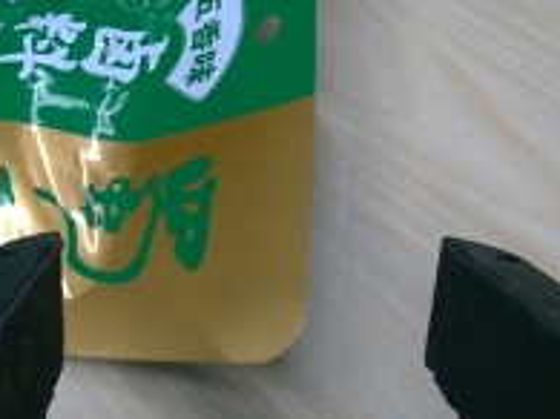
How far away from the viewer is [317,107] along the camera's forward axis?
0.178 metres

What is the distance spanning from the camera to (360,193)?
0.164 m

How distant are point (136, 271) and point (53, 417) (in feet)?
0.123

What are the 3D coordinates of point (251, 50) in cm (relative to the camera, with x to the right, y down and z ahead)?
(-0.8, -4.1, 16.3)

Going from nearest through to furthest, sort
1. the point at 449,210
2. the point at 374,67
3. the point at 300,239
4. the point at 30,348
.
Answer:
the point at 30,348 → the point at 300,239 → the point at 449,210 → the point at 374,67

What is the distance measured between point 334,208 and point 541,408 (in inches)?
3.52

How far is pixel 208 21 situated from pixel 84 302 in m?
0.083

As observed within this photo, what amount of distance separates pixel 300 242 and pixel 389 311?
1.07 inches

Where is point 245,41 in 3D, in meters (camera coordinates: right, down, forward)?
(-0.009, -0.044, 0.164)

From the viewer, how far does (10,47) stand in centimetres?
17.4

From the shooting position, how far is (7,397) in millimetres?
68

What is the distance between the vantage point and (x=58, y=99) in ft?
0.539

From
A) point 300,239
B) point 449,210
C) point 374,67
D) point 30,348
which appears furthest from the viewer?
point 374,67

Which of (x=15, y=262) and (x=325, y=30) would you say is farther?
(x=325, y=30)

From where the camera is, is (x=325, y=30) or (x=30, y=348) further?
(x=325, y=30)

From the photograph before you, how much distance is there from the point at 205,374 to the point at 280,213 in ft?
0.130

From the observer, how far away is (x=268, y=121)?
0.504ft

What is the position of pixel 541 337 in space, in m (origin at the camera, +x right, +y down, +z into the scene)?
(0.030, 0.015, 0.077)

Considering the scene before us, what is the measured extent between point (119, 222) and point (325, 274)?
5.2cm

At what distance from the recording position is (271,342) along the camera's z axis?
13.0 centimetres

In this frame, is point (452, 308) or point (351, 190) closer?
point (452, 308)

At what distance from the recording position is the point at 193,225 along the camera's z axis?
14.7 cm

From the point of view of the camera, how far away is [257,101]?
15.7 cm
